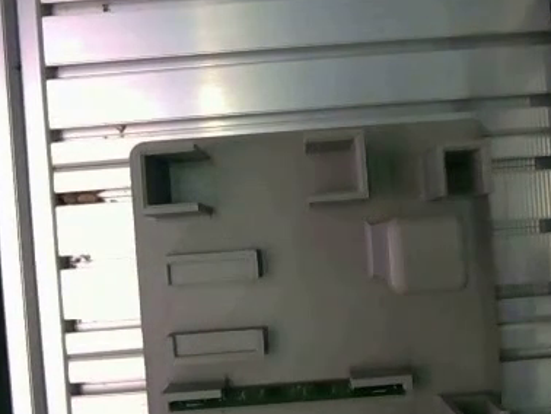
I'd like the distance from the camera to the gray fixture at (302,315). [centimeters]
34.9 centimeters
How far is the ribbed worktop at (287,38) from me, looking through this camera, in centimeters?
36.6 centimeters
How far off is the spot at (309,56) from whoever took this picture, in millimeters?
366 millimeters
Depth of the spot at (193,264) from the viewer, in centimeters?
34.6 centimeters
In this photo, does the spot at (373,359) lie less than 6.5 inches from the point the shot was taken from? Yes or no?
No
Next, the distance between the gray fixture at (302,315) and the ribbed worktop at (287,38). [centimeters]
17.2 centimeters
